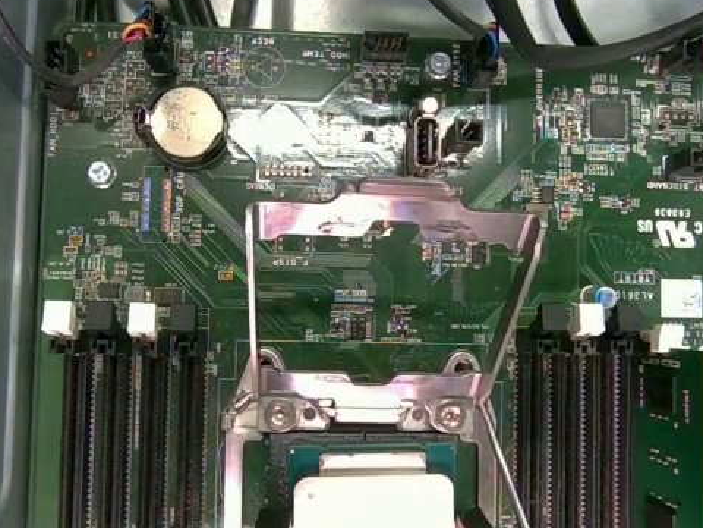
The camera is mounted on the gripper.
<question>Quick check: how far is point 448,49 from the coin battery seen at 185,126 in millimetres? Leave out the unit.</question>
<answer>79</answer>
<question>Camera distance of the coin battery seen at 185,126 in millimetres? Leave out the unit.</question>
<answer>159</answer>
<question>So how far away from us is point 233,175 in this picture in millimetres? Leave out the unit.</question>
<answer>165</answer>
